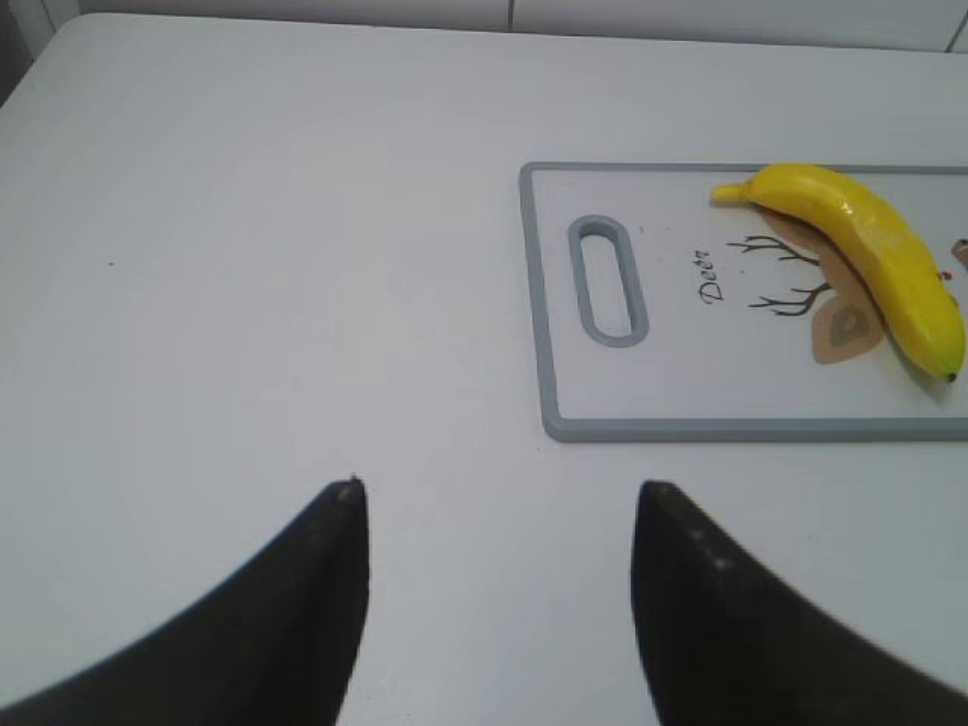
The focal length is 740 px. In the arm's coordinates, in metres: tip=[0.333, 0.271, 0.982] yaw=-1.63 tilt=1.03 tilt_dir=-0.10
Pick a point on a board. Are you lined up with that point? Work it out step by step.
Board: at (666, 386)
Going straight down, the gripper lands: below the image
Offset right in the image ~ 0.111 m
Offset up in the image ~ 0.188 m
Image right, in the arm's axes = (cos(yaw), sin(yaw)) = (cos(-1.63), sin(-1.63)) = (-0.059, -0.998)
Image up, in the arm's axes = (-sin(yaw), cos(yaw)) = (0.998, -0.059)
Move = offset right * image right + offset up * image up = 0.111 * (-0.059, -0.998) + 0.188 * (0.998, -0.059) = (0.181, -0.122) m
Goal = tip + move = (0.333, 0.271) + (0.181, -0.122) = (0.514, 0.149) m
Length of the move = sqrt(0.181**2 + (-0.122)**2) = 0.218 m
Lined up (within 0.02 m)? 0.218 >= 0.02, so no
